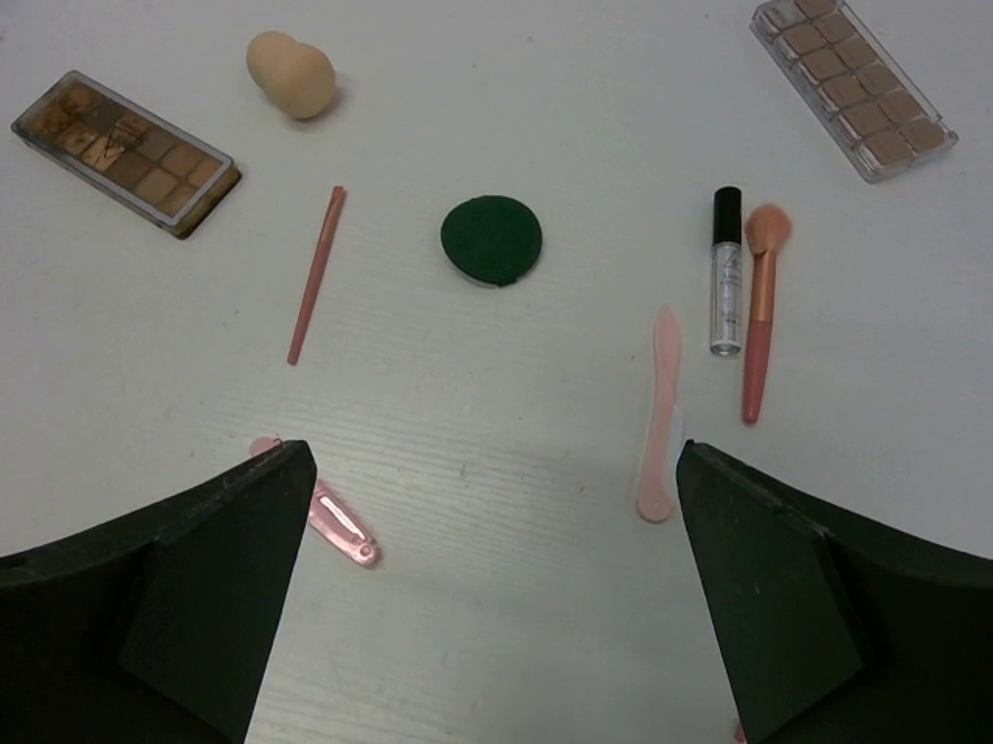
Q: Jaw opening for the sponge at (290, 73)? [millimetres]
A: 53 millimetres.
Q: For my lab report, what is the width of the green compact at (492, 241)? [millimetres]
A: 51 millimetres.
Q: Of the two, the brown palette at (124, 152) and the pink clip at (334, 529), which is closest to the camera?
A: The pink clip.
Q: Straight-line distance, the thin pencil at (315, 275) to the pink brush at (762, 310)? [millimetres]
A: 223 millimetres.
